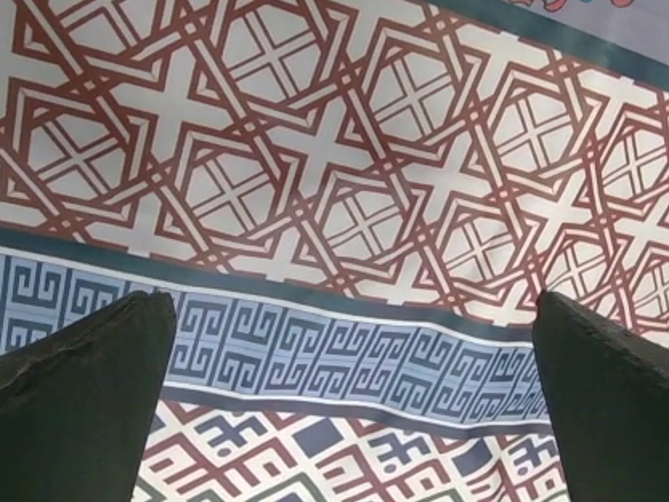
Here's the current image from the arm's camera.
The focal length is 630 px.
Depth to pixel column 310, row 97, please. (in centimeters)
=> 15.3
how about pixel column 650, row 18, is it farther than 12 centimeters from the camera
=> yes
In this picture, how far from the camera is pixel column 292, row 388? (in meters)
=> 0.204
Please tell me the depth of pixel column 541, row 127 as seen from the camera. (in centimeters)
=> 17.2
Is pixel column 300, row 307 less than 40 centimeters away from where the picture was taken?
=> yes
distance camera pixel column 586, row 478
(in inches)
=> 4.5
